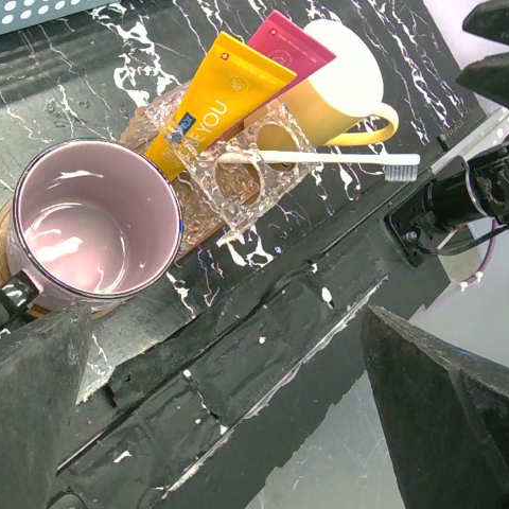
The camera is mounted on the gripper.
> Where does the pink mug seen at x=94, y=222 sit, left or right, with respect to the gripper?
left
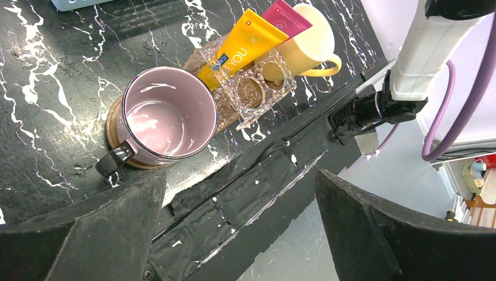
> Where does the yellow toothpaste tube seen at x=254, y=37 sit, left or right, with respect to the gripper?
right
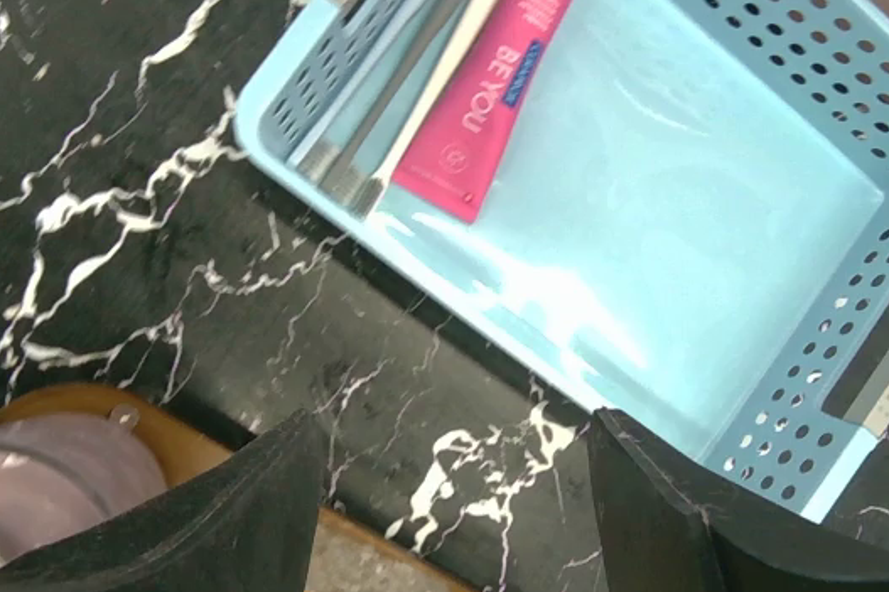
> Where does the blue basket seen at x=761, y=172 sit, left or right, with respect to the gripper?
right
